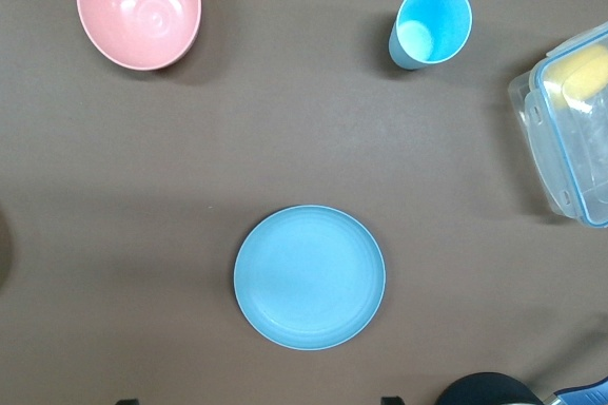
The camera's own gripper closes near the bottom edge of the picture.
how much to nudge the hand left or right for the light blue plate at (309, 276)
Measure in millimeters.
Probably 42 mm to the right.

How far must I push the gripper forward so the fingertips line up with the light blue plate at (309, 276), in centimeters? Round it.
39 cm more.

